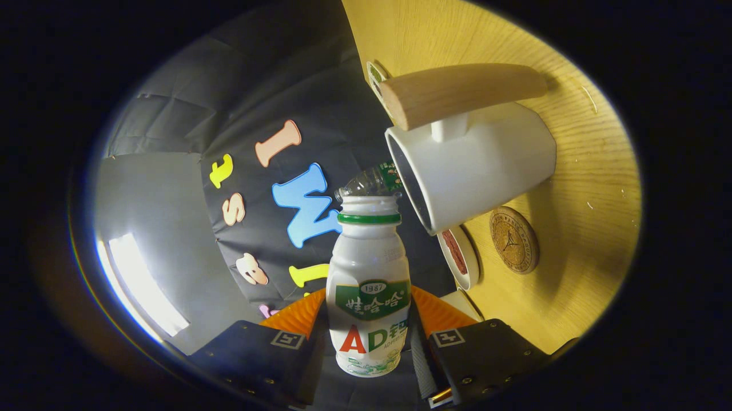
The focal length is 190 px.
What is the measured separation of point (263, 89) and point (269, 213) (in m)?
0.874

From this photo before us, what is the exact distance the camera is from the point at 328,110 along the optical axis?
28.46 inches

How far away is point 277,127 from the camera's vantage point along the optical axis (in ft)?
2.497

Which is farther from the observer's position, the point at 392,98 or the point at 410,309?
the point at 410,309

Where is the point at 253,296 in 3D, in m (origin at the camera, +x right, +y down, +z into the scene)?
(-0.743, 0.604, 0.891)

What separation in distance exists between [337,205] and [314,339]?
70.8cm

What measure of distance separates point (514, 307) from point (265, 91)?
1432 millimetres

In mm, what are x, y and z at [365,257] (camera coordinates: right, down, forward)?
(-4, 29, 102)

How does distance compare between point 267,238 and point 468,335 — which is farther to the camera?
point 267,238

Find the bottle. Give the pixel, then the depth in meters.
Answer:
[369, 297], 0.097 meters

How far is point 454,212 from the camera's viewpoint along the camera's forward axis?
0.095 m

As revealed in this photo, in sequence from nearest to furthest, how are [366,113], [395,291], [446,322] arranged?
[446,322], [395,291], [366,113]

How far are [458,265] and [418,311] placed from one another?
0.368 metres

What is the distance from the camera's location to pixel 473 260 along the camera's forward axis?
1.032ft

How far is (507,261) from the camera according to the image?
0.668 feet

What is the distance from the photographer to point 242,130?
786mm

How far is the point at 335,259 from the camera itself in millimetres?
109

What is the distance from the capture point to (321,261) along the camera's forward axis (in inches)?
31.41
